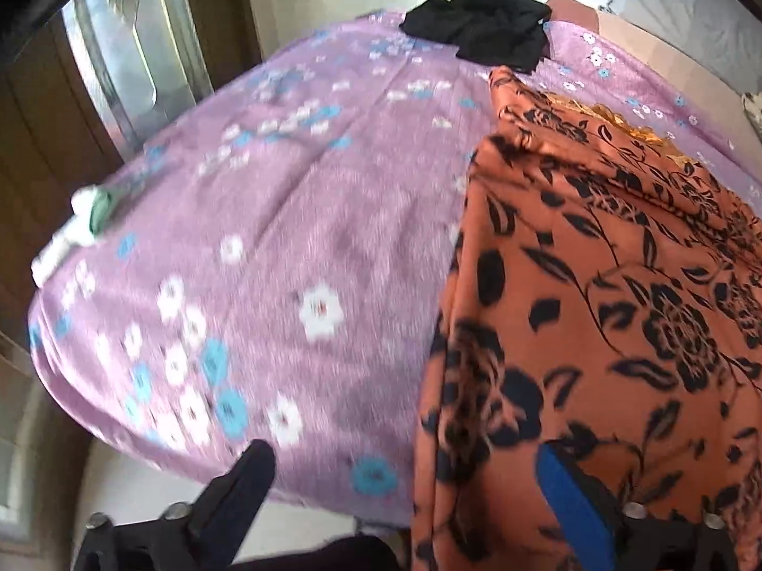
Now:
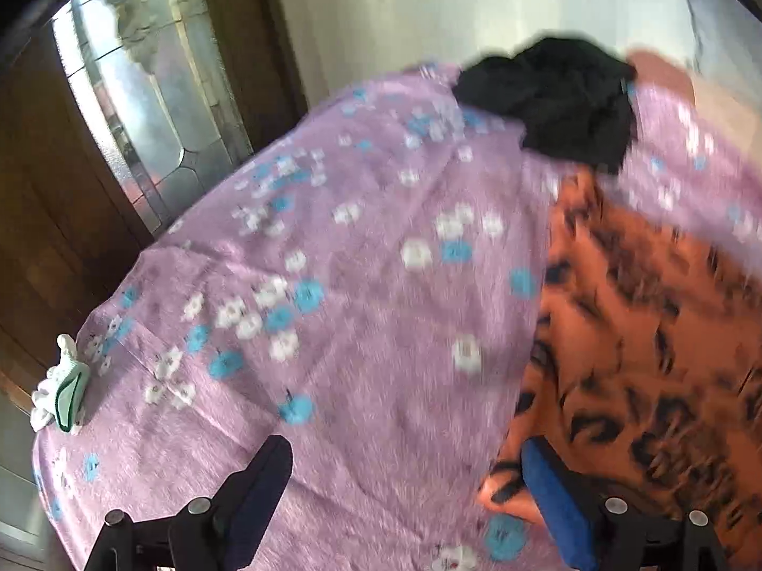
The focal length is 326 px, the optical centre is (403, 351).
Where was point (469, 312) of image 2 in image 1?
[437, 111]
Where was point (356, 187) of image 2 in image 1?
[340, 76]
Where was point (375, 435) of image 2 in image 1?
[396, 145]
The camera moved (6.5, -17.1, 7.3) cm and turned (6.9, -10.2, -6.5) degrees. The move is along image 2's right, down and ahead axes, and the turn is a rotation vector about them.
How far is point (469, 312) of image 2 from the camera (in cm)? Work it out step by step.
Match in image 1: (437, 111)
Lens distortion: too large to triangulate
Depth by eye ≈ 19.5 cm
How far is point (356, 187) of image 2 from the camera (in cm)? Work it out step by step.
Match in image 1: (340, 76)
Lens distortion: too large to triangulate
Depth by eye ≈ 29.4 cm
